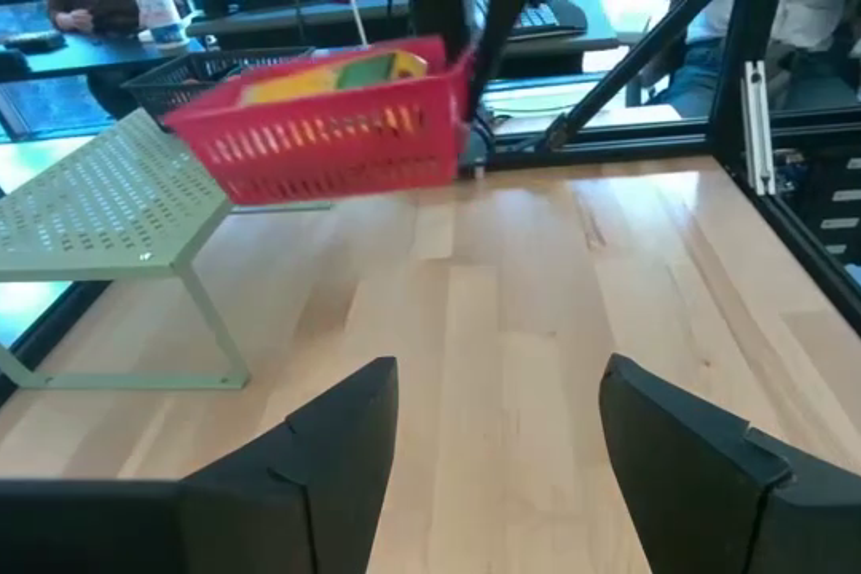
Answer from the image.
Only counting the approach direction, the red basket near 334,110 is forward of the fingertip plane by 162 mm.
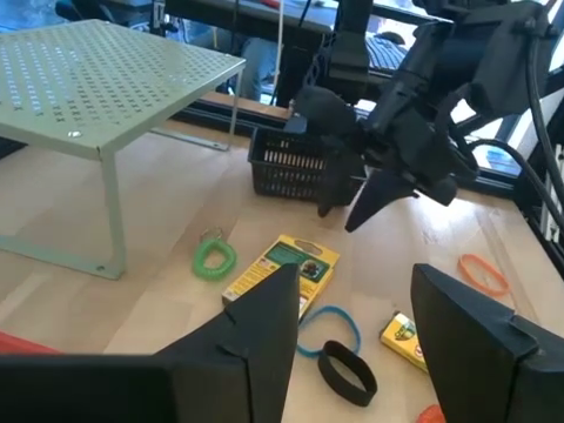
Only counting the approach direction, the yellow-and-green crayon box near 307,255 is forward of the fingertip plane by 265 mm.
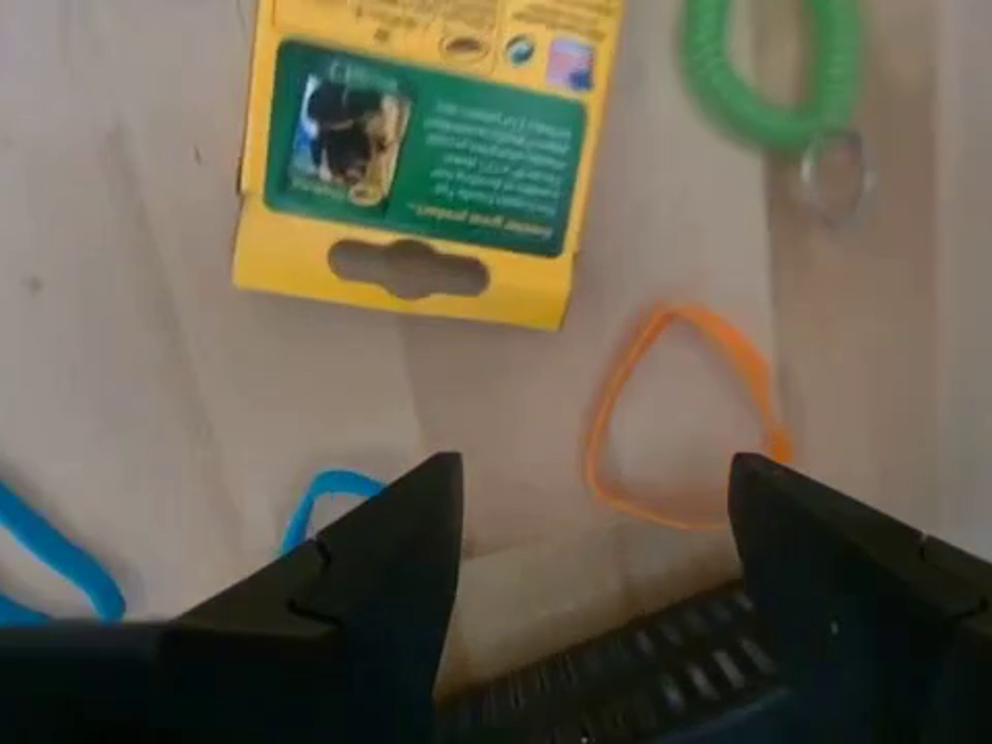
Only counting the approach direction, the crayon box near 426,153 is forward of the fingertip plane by 48 mm.
